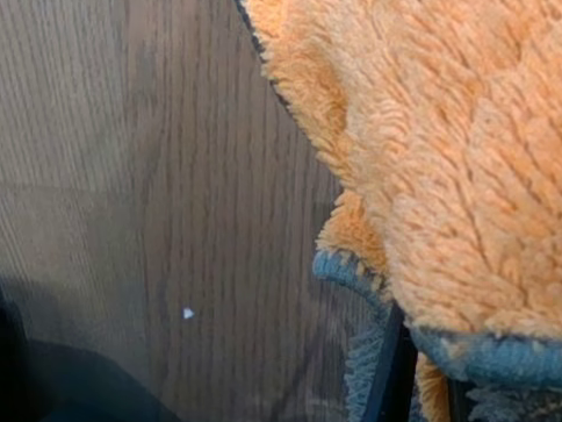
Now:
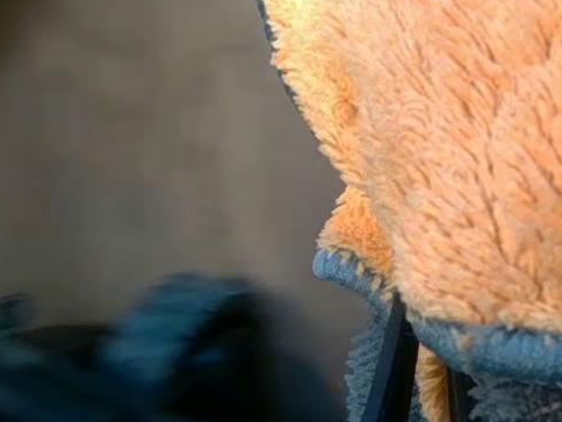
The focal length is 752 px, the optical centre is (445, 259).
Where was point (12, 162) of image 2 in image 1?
out of view
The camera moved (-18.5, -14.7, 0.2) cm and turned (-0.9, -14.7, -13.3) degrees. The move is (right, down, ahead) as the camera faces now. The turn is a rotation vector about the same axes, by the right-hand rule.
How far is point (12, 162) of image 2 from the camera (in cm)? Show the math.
In image 1: out of view, so can't triangulate
Depth by eye: about 63.9 cm
